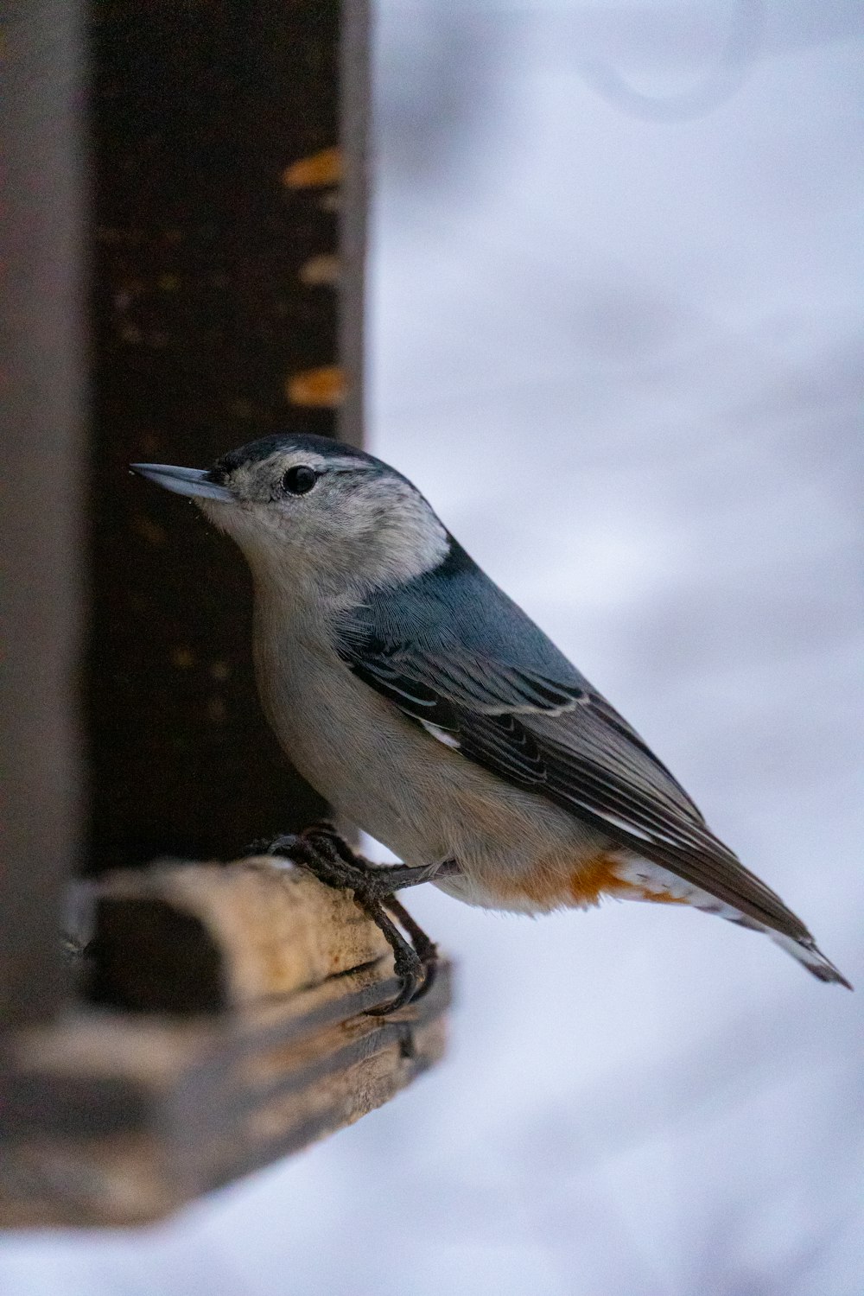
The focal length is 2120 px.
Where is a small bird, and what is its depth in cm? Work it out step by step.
Position in the image: (447, 714)
Edges: (131, 466), (846, 984)
Apparent span = √((846 - 131)² + (984 - 466)²) = 883 px
Actual span ≈ 13.0 cm
Depth = focal length · actual span / apparent span = 2120 · 13.0 / 883 = 31.2 cm
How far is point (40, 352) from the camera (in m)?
0.22
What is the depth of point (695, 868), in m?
0.31
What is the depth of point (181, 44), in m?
0.30
